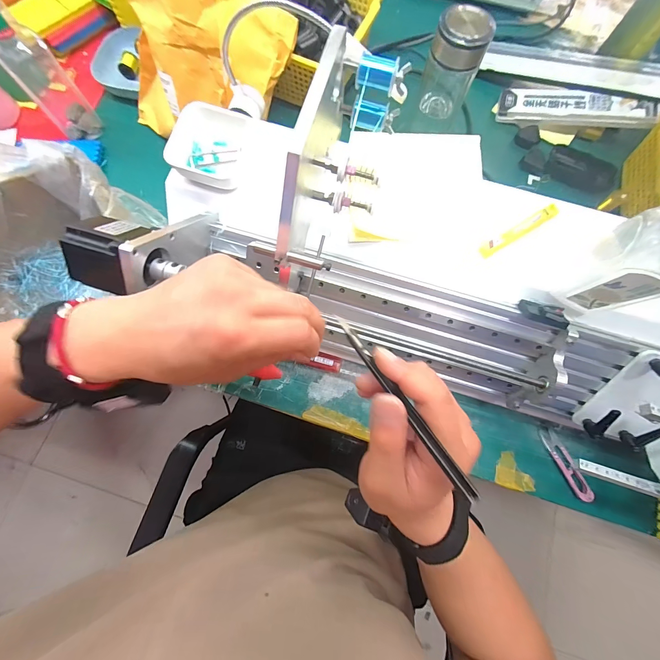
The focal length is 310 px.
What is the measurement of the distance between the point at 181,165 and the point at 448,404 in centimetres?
35.6

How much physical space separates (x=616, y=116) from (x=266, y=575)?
80.1 centimetres

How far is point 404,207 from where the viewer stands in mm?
349

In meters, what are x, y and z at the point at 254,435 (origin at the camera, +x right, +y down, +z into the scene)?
(-0.136, 0.190, 0.552)

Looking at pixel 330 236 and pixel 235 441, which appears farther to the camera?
pixel 235 441

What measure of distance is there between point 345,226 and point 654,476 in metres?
0.46

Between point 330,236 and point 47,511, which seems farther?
point 47,511

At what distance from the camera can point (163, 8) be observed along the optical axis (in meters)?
0.35

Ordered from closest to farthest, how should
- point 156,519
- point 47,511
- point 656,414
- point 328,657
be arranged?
1. point 328,657
2. point 656,414
3. point 156,519
4. point 47,511

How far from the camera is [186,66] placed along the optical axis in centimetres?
39.6

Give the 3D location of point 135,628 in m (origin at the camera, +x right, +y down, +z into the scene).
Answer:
(-0.129, 0.198, 0.203)

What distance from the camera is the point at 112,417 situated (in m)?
1.08

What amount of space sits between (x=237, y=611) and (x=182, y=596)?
0.146 ft

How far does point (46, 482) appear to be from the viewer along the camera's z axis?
1.03 meters

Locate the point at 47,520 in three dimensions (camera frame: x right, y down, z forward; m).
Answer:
(-0.919, 0.620, 0.994)

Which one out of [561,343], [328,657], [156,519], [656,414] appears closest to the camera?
[328,657]

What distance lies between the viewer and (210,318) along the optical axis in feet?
0.60

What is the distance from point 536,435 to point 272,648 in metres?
0.39

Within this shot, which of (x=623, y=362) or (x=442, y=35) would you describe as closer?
(x=623, y=362)

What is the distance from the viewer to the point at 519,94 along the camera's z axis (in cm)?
53.6

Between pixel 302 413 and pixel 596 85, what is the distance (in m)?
0.71

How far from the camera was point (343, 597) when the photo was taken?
0.24 meters

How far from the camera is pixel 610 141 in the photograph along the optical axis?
1.819 feet
